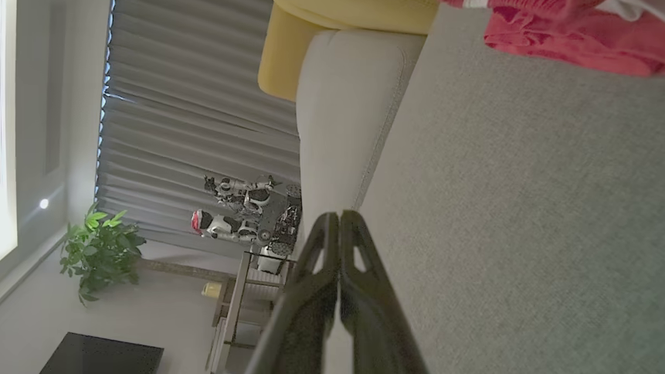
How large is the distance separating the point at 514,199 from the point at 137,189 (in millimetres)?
4460

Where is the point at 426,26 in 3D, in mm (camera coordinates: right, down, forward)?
(145, -247, 588)

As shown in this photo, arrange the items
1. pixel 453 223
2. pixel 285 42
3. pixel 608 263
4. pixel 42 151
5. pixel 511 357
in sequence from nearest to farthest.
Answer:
pixel 608 263 → pixel 511 357 → pixel 453 223 → pixel 285 42 → pixel 42 151

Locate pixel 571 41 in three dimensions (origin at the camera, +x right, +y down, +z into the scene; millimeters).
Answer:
(113, -69, 177)

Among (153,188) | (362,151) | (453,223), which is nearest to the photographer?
(453,223)

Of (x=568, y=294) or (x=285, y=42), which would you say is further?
(x=285, y=42)

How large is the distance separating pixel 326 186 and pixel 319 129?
12.33 inches

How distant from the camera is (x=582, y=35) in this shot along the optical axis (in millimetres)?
163

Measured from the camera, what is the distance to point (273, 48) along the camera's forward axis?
2.784 m

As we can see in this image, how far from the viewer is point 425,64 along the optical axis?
1.249ft

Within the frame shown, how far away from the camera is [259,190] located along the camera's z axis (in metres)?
3.682

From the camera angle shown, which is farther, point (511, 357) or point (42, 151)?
point (42, 151)

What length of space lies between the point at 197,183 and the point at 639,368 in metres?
4.266

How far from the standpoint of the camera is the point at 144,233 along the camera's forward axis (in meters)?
4.272

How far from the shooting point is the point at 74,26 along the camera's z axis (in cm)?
341.6

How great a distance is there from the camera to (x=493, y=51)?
0.827 ft

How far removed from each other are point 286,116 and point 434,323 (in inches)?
148.33

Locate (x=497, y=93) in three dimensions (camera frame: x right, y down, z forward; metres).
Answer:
(0.102, -0.058, 0.236)

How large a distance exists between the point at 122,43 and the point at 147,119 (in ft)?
2.360

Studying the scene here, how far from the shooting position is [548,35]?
0.194 metres

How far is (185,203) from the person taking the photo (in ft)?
13.720

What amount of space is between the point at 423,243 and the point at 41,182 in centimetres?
428.6
